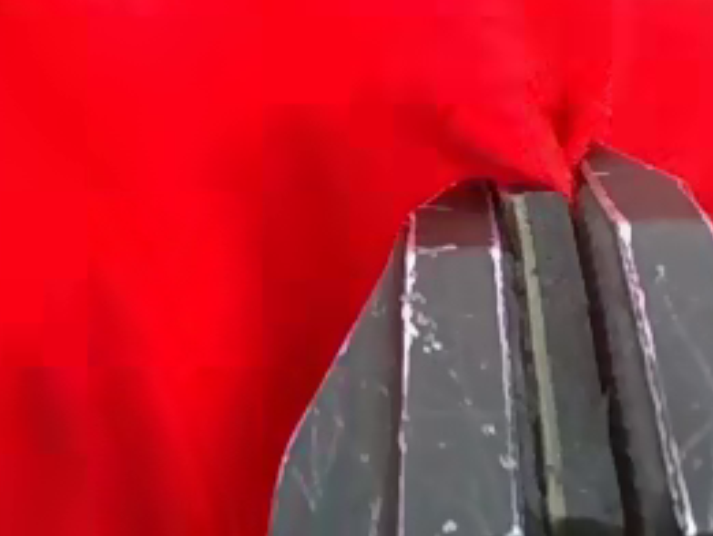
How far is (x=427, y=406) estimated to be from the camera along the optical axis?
6.3 centimetres

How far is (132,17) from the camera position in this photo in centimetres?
13.8

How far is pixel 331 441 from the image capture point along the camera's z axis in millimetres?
65

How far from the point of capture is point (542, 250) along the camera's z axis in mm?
74

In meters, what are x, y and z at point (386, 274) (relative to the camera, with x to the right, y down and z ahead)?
(0.002, 0.000, 0.075)

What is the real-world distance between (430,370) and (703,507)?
17mm

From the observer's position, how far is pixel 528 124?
8.5cm

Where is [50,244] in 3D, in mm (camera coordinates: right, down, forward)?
(-35, -3, 127)

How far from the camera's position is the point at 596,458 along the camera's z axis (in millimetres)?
63

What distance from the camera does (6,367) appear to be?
0.396ft

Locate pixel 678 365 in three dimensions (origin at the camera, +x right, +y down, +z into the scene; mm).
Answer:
(19, 6, 63)

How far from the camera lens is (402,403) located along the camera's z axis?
64 mm

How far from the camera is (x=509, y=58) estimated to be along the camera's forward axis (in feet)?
0.298
